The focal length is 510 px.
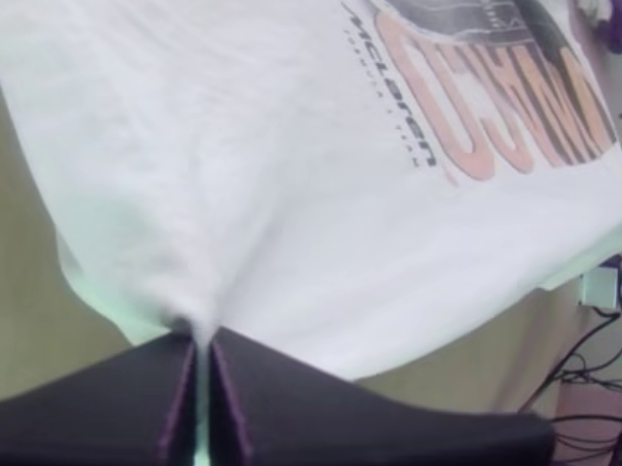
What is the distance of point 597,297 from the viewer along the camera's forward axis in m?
0.64

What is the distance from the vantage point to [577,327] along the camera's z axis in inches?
25.79

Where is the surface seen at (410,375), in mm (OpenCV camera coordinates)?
(79, 107, 371)

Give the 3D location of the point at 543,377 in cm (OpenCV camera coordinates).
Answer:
(30.1, 18.0, 57.9)

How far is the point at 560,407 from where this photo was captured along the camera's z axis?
66.8 cm

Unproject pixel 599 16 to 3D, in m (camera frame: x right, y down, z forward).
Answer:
(0.459, -0.310, 0.634)

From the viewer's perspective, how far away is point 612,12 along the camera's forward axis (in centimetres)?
64.4

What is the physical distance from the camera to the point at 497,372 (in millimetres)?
477

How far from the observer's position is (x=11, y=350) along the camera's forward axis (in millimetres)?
185

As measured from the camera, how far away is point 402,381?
1.195 ft

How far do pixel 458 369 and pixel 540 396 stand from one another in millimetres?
253

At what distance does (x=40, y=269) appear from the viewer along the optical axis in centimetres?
19.2

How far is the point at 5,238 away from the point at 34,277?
21mm

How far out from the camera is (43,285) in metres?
0.19
